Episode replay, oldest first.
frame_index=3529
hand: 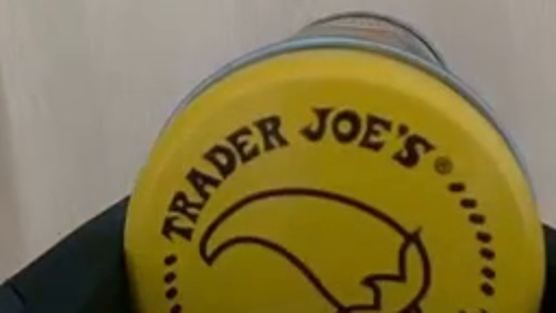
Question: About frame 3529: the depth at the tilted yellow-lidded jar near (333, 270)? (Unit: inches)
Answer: 3.1 inches

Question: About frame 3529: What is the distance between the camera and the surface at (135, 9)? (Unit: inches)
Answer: 7.7 inches

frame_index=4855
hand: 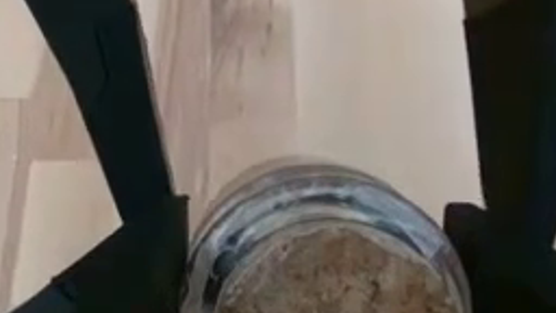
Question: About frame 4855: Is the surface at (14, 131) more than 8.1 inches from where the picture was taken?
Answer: Yes

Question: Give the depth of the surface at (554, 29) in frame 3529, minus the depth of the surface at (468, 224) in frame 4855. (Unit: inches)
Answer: 4.0 inches

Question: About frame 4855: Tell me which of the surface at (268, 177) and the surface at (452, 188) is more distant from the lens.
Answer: The surface at (452, 188)

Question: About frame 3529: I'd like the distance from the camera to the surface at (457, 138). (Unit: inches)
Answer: 3.0 inches

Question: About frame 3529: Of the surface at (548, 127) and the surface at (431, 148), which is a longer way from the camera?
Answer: The surface at (548, 127)

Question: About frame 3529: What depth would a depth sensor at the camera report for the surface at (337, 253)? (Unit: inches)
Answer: 3.1 inches

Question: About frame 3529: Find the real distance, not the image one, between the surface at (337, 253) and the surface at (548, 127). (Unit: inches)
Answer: 5.5 inches

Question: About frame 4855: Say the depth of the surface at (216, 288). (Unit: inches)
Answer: 3.4 inches

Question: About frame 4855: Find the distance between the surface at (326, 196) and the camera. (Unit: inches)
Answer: 3.6 inches

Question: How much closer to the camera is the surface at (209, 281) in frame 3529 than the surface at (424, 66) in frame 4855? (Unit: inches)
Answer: 11.2 inches

